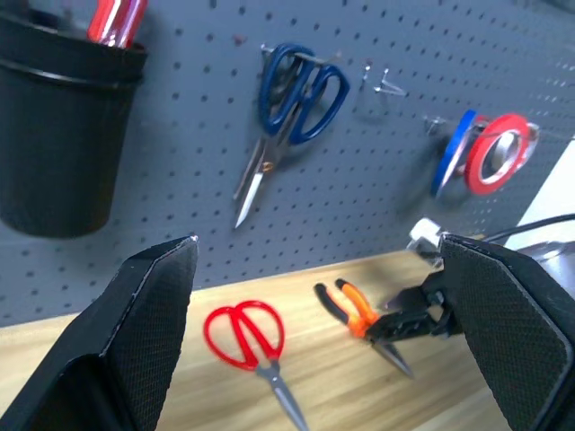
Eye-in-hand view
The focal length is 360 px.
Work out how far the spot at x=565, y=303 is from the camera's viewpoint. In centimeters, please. 7
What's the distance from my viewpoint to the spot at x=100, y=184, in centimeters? 22
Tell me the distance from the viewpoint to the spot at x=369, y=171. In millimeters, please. 448
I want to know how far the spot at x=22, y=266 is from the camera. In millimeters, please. 321
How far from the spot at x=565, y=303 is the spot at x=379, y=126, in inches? 15
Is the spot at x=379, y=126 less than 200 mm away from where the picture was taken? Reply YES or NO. NO
